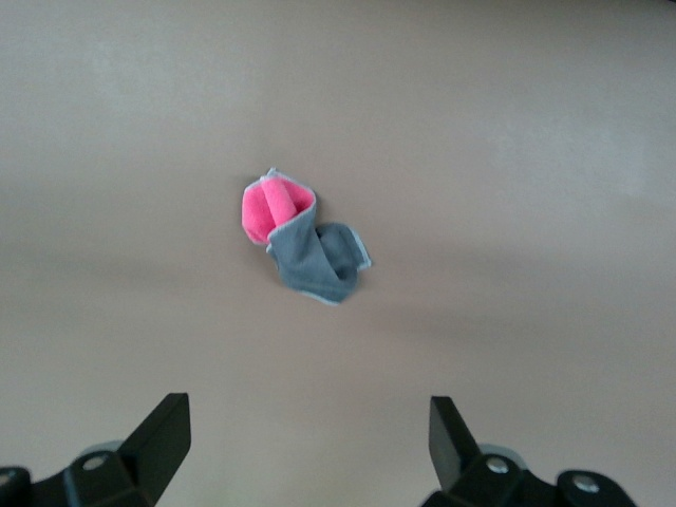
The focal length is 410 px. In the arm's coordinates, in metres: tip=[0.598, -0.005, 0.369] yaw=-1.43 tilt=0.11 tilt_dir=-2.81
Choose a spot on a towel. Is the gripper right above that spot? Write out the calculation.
Towel: pixel (320, 261)
Spot straight below the gripper: (323, 240)
Gap right in the picture ≈ -0.003 m
Gap up in the picture ≈ -0.019 m
Picture right, in the arm's axes = (cos(yaw), sin(yaw)) = (cos(-1.43), sin(-1.43)) = (0.140, -0.990)
Picture up, in the arm's axes = (-sin(yaw), cos(yaw)) = (0.990, 0.140)
Move = gap right * picture right + gap up * picture up = -0.003 * (0.140, -0.990) + (-0.019) * (0.990, 0.140) = (-0.019, 0.000) m
Target = tip + move = (0.598, -0.005) + (-0.019, 0.000) = (0.579, -0.005) m
Distance to move = sqrt((-0.019)^2 + 0.000^2) = 0.019 m
Lined up (within 0.02 m)? 0.019 < 0.02, so yes
